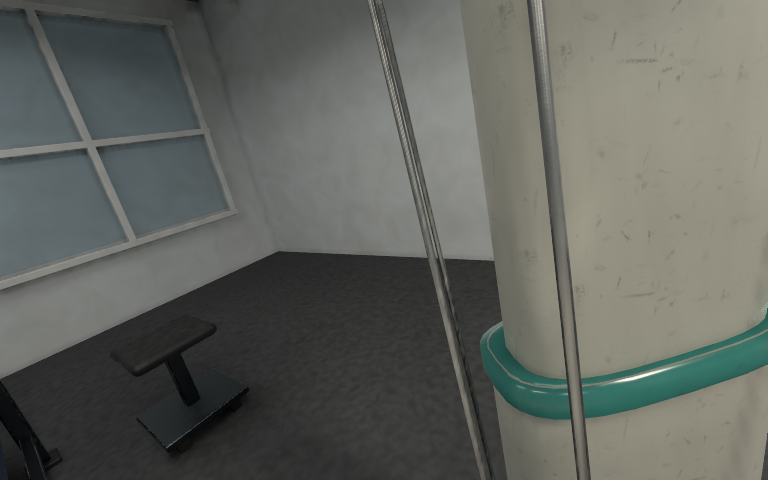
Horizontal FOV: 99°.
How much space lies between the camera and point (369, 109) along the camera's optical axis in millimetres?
3281

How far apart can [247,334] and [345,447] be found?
1.571m

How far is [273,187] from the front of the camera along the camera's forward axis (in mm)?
4653

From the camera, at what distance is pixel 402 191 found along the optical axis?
3.396 meters

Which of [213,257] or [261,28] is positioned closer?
[261,28]

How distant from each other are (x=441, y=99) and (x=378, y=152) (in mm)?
846

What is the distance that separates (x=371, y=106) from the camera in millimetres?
3256

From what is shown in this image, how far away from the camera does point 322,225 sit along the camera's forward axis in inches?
170.21

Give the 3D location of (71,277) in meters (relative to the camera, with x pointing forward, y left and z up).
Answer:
(3.305, 3.104, -0.373)

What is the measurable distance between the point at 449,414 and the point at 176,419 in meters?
1.404

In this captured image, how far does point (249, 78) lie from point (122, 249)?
2.464m

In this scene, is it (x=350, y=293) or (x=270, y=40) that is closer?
(x=350, y=293)

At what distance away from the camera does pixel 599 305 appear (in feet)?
0.859

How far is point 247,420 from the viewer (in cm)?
178.6

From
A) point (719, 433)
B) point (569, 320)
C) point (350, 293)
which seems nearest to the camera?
point (569, 320)

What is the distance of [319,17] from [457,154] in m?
1.936

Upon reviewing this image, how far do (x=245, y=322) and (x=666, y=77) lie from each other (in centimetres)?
319.8

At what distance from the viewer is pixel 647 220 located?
0.806 ft

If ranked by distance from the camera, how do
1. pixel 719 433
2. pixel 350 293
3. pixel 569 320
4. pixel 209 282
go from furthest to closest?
pixel 209 282 → pixel 350 293 → pixel 719 433 → pixel 569 320

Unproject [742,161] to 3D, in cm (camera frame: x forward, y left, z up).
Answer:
(24.5, -26.4, 5.8)

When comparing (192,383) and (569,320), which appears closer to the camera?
(569,320)

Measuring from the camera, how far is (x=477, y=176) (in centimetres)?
288.0

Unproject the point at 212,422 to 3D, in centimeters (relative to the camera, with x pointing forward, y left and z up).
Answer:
(183.0, 94.3, -100.4)
